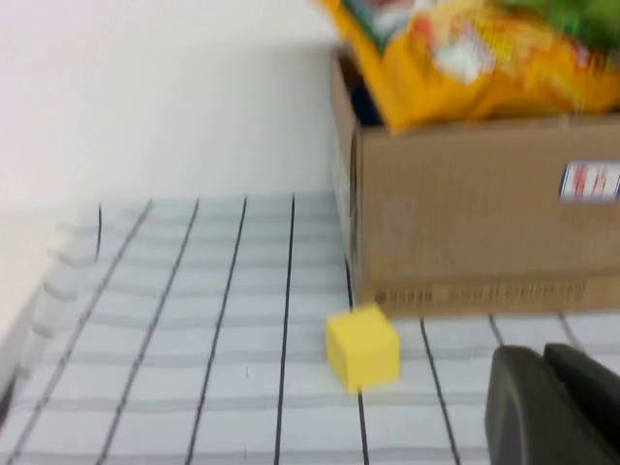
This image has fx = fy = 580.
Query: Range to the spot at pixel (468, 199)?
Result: It's roughly 363 mm from the lens.
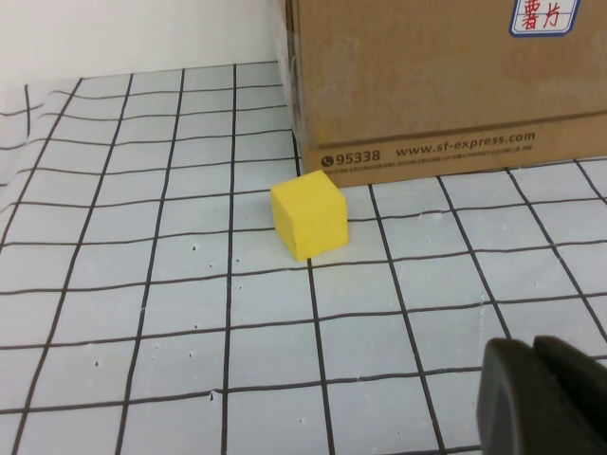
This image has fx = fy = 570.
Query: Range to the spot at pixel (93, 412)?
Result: It's roughly 285 mm from the lens.
